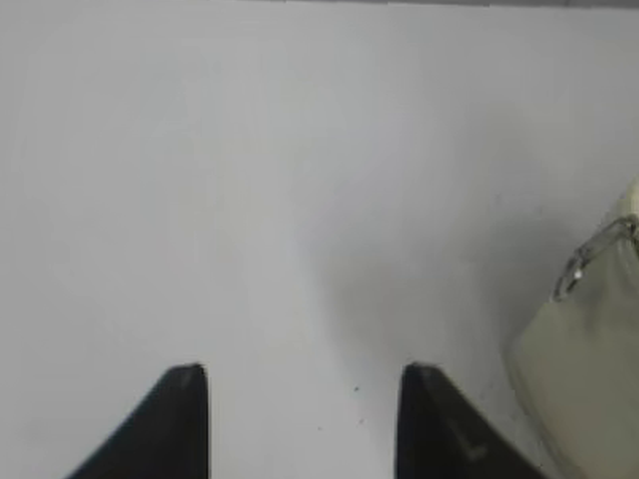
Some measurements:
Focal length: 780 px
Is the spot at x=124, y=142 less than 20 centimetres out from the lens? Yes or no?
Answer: No
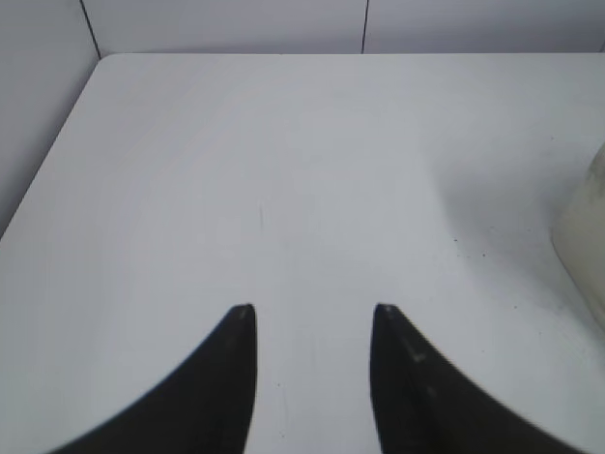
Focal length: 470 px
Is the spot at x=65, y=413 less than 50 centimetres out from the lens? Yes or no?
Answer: Yes
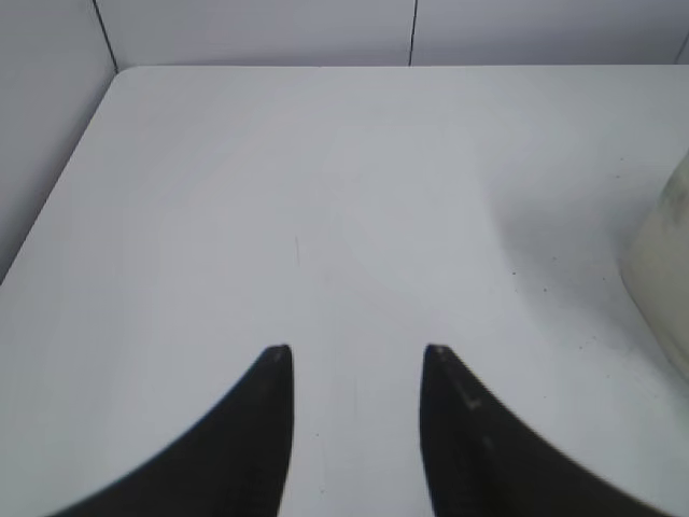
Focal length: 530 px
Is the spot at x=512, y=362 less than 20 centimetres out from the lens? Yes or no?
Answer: No
